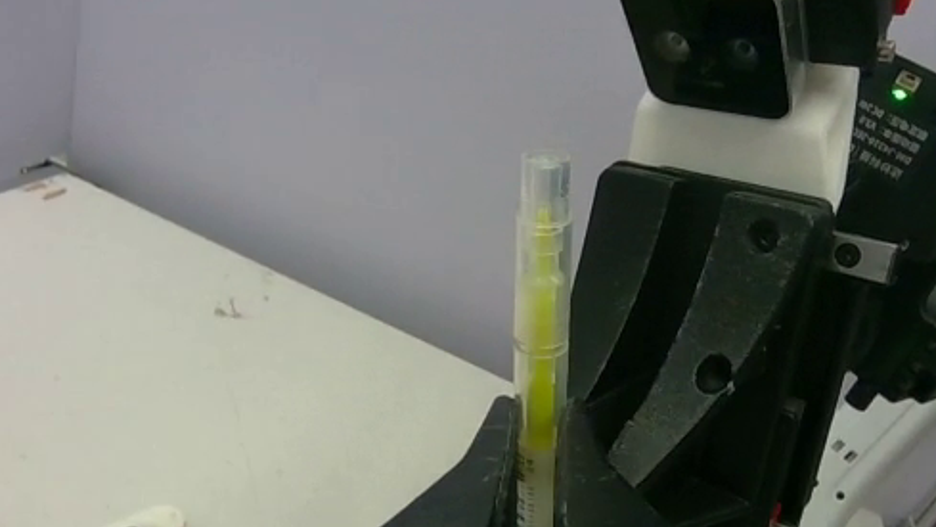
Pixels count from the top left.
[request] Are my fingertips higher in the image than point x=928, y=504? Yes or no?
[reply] Yes
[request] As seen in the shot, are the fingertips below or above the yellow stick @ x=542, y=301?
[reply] Below
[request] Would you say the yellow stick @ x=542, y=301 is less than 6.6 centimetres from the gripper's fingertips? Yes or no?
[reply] Yes
